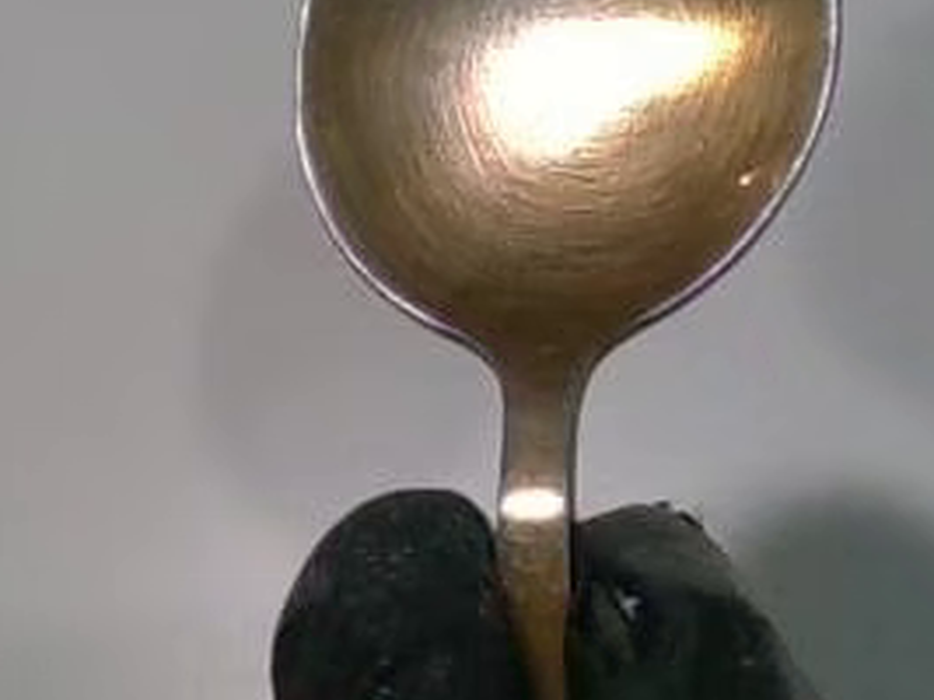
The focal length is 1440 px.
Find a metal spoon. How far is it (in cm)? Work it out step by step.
Position in the image: (571, 22)
Edge pixels: (300, 138), (705, 284)
Size in pixels = sqrt((705 - 300)**2 + (284 - 138)**2) = 431 px
Physical size ~ 3.6 cm
Distance from the camera = focal length * physical size / size in pixels = 1440 * 3.6 / 431 = 12.0 cm
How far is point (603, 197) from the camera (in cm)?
11.3
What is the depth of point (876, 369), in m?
0.163
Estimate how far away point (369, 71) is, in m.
0.119
